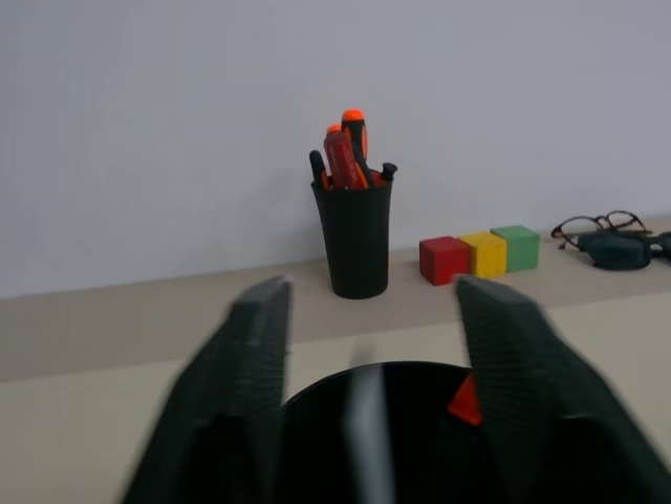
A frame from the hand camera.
In camera coordinates, the pale blurred marker seen at (x=367, y=435) has a depth of 14.4 cm.
From the lens, the point at (x=358, y=122) is about 41.8 cm away.
Along the optical axis, the point at (x=617, y=229) is offset behind the point at (x=263, y=341) by 45.9 cm.
